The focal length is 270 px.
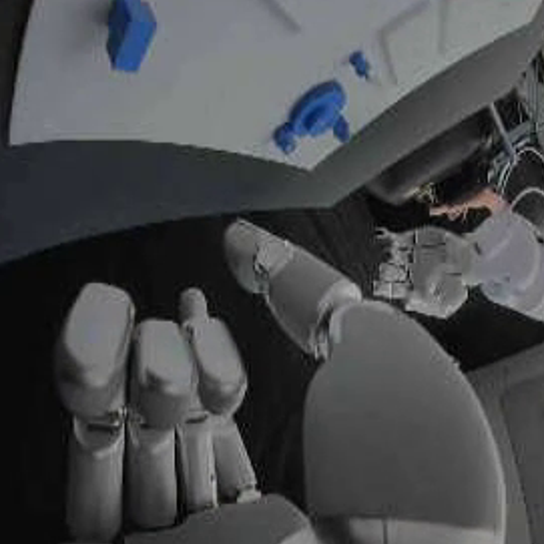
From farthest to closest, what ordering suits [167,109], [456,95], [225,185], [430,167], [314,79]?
[430,167], [456,95], [225,185], [314,79], [167,109]

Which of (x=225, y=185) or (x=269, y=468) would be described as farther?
(x=269, y=468)

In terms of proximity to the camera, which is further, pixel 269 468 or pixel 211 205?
pixel 269 468

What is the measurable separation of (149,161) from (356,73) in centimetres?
18.5

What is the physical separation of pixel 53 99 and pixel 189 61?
7.7 cm

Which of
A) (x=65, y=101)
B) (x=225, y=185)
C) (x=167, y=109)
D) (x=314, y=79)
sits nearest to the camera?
(x=65, y=101)

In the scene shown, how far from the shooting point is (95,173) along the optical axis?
173 mm

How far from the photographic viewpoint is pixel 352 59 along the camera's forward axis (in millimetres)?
212

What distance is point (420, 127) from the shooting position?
52.9 cm

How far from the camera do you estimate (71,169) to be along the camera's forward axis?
15.1 centimetres

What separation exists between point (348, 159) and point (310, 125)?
0.291m

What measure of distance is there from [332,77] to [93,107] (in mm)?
197

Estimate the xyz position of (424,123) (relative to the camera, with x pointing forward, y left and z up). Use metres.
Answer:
(0.515, -0.323, 0.268)

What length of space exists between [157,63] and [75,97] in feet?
0.151

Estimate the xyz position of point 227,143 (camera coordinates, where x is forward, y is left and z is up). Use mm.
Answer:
(250, 40, 99)

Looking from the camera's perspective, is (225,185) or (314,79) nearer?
(314,79)

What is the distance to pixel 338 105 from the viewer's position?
253mm

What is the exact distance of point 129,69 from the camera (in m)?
0.096

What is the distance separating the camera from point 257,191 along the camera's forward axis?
1.401ft

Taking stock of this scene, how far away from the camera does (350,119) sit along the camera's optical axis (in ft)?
1.099

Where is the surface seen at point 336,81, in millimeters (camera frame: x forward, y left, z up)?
(239, -61, 148)

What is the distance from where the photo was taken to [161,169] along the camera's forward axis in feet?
0.748

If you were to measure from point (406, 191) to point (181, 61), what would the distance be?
175.3 cm
